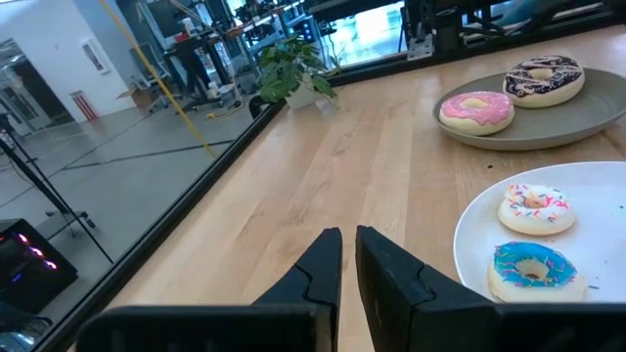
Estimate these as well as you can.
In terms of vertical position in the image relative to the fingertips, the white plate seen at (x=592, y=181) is further up.
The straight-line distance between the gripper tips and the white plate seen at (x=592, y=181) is 27.7 cm.
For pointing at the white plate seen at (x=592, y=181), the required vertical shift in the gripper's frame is down.
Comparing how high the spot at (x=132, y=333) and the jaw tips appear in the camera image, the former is lower.
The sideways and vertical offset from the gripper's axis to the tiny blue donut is 13.4 cm to the right and 7.6 cm down.
